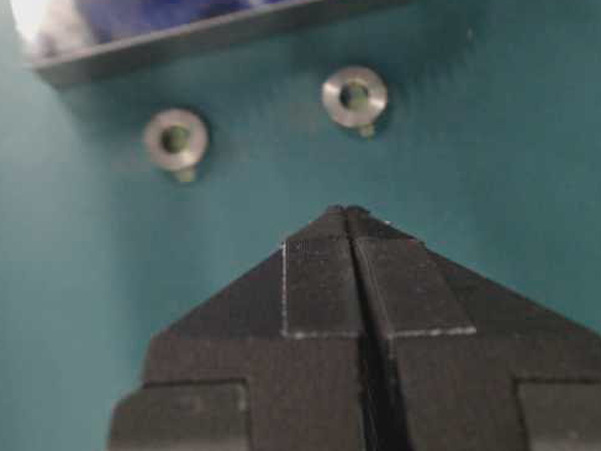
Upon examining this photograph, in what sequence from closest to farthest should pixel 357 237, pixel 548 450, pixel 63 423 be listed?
pixel 548 450 < pixel 357 237 < pixel 63 423

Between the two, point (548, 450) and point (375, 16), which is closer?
point (548, 450)

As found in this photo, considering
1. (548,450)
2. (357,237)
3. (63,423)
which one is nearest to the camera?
(548,450)

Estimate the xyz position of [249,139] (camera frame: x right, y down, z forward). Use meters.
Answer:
(-0.020, -0.033, 0.310)

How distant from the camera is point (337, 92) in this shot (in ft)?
1.005

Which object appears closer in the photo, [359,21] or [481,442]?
[481,442]

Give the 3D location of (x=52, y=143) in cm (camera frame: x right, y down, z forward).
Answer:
(-9.8, -3.2, 31.6)

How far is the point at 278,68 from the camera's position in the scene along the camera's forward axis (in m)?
0.315

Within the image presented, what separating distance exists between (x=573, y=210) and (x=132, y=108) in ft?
0.568

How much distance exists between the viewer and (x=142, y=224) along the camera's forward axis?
0.307m

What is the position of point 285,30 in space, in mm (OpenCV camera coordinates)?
(-6, -77, 315)

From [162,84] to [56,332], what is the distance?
0.104m

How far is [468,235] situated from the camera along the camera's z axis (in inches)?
11.73

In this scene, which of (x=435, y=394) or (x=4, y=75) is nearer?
(x=435, y=394)

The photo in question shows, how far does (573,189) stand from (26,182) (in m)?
0.209

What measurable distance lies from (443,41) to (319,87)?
52 millimetres

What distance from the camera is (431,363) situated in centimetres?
8.6

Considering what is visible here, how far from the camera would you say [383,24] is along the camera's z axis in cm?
31.5

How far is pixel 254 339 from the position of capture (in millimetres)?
90

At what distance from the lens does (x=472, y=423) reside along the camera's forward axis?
0.078 m

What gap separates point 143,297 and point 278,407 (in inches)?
9.06

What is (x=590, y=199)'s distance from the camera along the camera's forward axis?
297 mm

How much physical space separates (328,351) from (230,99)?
23.5cm
